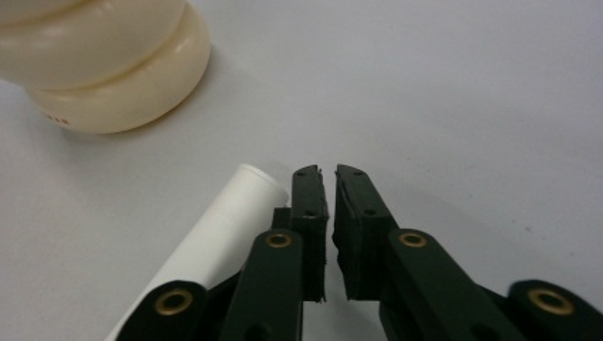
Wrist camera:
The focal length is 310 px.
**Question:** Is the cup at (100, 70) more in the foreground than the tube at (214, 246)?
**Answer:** No.

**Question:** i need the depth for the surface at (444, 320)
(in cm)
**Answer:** 4.8

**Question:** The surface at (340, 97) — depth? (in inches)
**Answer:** 6.5

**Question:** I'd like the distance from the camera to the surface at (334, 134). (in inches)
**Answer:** 6.0

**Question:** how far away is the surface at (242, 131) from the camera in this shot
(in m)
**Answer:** 0.160

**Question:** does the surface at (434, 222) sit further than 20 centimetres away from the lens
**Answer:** No.

